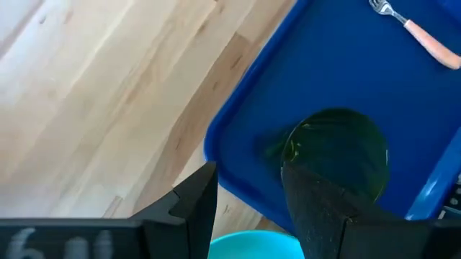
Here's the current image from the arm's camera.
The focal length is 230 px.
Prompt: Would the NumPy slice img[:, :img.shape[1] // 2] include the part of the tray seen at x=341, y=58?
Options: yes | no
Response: no

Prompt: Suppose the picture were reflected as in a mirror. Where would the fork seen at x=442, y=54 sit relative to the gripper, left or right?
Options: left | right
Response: left

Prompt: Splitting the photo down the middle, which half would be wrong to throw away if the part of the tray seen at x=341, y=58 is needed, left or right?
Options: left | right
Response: right

